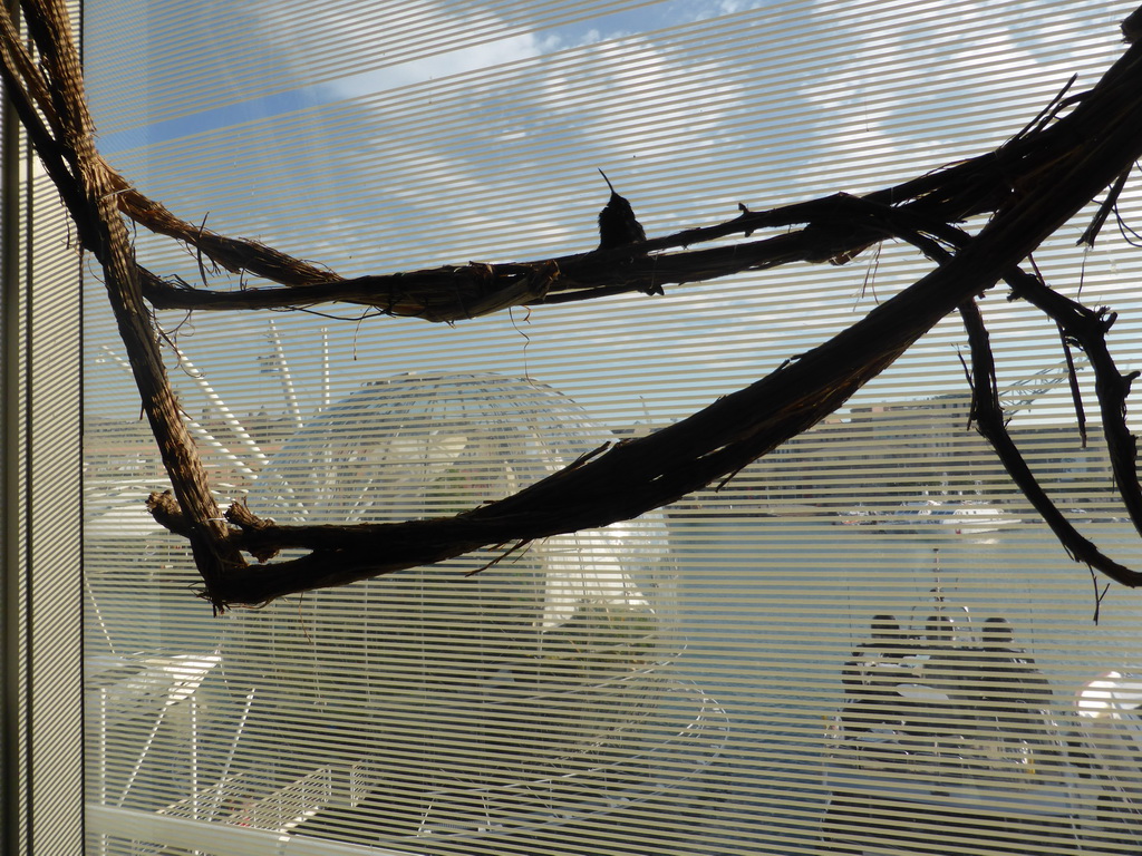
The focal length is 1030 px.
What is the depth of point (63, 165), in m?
0.900
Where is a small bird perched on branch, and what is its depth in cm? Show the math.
Location: (620, 226)
Edge pixels: (599, 171), (650, 293)
Apparent span = sqrt((650 - 599)**2 + (293 - 171)**2) = 132 px
Real span ~ 10.0 cm
Distance = focal length * real span / apparent span = 1030 * 10.0 / 132 = 78.0 cm
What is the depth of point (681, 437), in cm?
64.6
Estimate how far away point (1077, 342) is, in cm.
70.7
